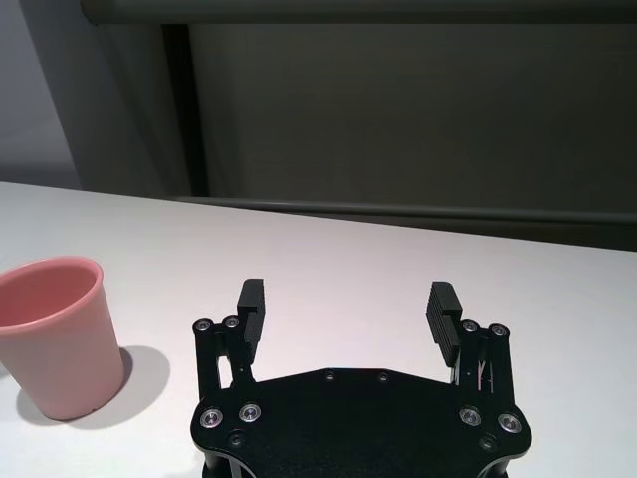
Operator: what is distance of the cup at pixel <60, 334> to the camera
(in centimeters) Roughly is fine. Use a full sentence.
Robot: The z-distance from the camera to the cup at pixel <60, 334> is 21 cm.
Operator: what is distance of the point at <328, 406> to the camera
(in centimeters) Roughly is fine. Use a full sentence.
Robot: The z-distance from the camera to the point at <328, 406> is 11 cm.
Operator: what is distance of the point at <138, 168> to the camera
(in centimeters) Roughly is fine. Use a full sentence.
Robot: The z-distance from the camera to the point at <138, 168> is 80 cm.
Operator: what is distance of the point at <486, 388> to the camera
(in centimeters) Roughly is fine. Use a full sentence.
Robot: The z-distance from the camera to the point at <486, 388> is 13 cm.
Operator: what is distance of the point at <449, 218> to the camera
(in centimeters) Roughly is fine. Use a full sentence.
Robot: The z-distance from the camera to the point at <449, 218> is 78 cm.
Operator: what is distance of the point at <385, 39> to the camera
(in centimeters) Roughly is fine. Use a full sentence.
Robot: The z-distance from the camera to the point at <385, 39> is 79 cm.
